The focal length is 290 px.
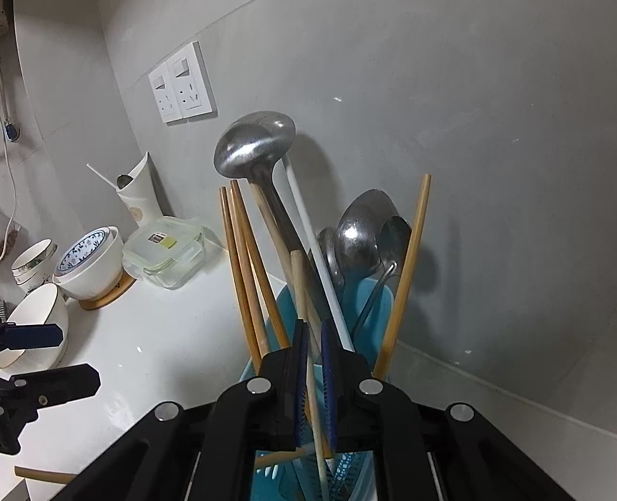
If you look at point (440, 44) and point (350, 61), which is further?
point (350, 61)

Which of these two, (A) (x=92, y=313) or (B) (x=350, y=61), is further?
(A) (x=92, y=313)

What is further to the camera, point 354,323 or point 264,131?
point 354,323

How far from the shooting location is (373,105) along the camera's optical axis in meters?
0.166

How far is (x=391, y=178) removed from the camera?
19.1 centimetres

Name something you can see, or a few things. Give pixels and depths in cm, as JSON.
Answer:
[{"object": "steel ladle", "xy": [255, 143], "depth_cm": 18.3}, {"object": "blue perforated utensil holder", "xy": [355, 298], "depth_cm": 20.6}, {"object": "pale chopstick", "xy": [317, 442], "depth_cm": 15.4}]

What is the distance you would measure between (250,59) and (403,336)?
30.3 cm

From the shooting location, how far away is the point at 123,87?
45.4 cm

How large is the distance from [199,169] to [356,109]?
0.965 feet

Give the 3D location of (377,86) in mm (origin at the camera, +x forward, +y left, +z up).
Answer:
(156, -41, 100)

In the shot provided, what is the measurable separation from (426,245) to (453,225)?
0.031 metres

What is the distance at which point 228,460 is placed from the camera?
50mm

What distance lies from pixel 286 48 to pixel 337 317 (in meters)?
0.199

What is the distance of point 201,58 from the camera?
24.7cm

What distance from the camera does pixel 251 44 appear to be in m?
0.197

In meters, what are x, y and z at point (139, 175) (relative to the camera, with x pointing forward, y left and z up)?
(0.517, 0.347, 0.155)

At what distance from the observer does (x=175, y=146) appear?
0.419m

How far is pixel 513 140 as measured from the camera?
118 mm
